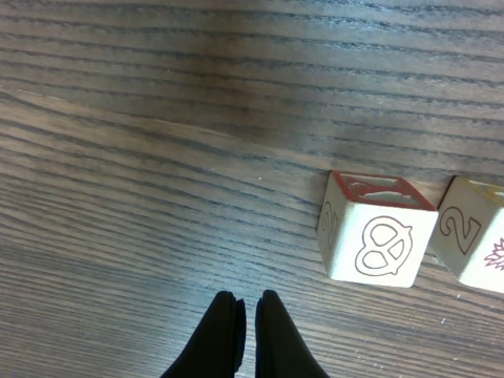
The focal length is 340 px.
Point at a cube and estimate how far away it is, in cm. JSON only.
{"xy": [378, 216], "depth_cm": 10.9}
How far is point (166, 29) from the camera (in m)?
0.119
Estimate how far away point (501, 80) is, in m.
0.119
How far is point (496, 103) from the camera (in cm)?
12.2
